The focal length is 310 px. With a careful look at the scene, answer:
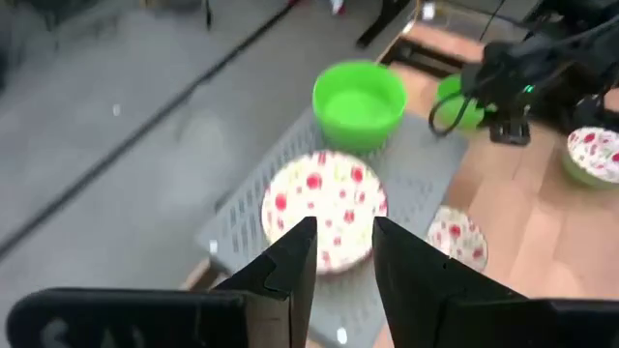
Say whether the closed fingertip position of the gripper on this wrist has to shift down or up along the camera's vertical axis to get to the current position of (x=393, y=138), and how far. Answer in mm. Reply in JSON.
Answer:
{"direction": "up", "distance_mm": 75}

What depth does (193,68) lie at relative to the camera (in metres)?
2.047

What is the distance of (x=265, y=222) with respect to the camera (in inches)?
11.96

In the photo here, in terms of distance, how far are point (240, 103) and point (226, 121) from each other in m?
0.150

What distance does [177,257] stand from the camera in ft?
4.471

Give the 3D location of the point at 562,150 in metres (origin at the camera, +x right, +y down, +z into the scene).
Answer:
(0.499, -0.055, 0.618)

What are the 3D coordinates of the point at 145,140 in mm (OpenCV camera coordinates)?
(-921, -206, 1722)

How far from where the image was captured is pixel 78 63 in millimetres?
2084

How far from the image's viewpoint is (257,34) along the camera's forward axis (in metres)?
2.250

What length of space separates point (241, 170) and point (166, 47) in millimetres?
1213

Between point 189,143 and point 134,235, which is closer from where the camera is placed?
point 134,235

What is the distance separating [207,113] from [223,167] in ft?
1.365

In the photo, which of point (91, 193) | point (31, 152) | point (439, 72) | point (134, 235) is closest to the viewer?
point (439, 72)

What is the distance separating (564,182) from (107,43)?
105.55 inches

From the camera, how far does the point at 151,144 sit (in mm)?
1705

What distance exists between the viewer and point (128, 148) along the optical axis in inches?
66.68

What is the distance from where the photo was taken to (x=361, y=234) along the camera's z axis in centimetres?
30.1

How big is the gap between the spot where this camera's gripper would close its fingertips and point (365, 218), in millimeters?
205

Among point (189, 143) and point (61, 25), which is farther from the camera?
point (61, 25)

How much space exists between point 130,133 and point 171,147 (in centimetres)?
27.7

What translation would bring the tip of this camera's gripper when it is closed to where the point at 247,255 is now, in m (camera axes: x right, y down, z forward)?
(-0.084, 0.069, 0.244)

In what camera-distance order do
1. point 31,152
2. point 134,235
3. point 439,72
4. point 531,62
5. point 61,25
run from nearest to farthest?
point 531,62 → point 439,72 → point 134,235 → point 31,152 → point 61,25

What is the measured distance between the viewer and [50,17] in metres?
2.194

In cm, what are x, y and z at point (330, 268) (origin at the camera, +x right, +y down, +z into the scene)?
(1.6, 7.9, 27.5)

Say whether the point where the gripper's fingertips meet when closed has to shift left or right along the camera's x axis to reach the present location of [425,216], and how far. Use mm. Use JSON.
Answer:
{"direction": "right", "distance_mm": 127}

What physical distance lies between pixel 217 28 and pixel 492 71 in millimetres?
2289

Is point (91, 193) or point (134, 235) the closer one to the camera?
point (134, 235)
